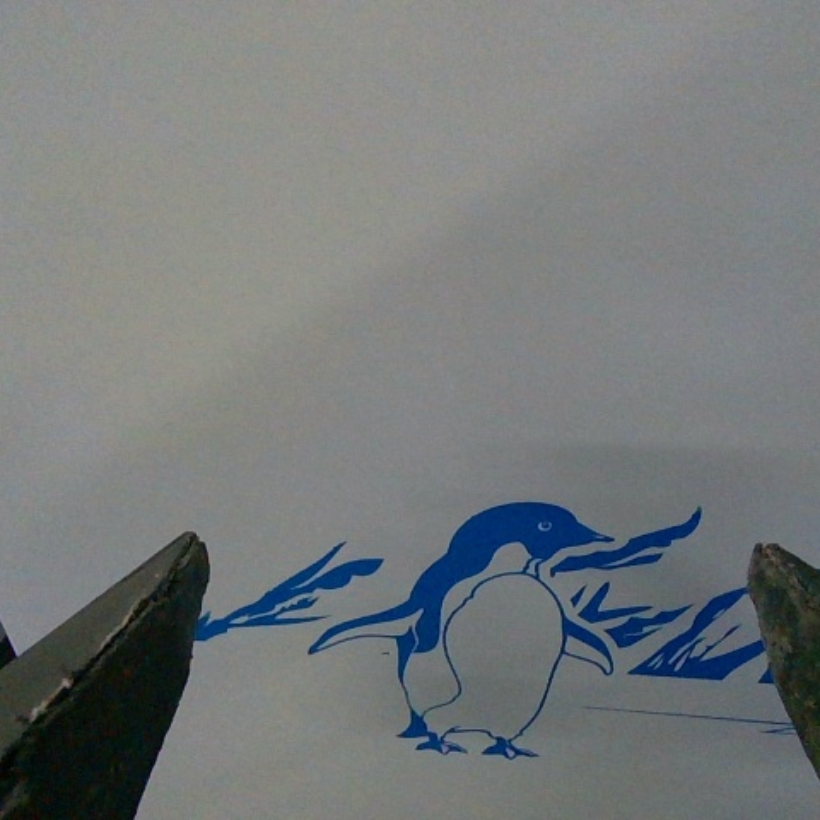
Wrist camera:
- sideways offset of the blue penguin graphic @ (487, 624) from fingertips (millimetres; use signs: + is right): 16
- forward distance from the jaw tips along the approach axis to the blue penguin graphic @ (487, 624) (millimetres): 92
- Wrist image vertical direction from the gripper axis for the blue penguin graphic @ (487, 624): down
